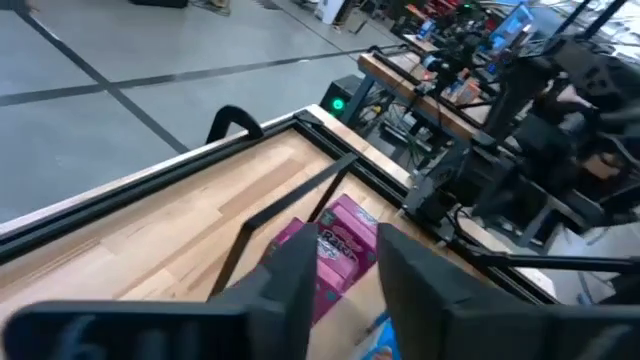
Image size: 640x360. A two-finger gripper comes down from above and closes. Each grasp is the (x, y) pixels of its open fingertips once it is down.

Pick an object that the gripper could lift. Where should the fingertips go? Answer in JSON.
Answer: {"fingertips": [[281, 185], [320, 219]]}

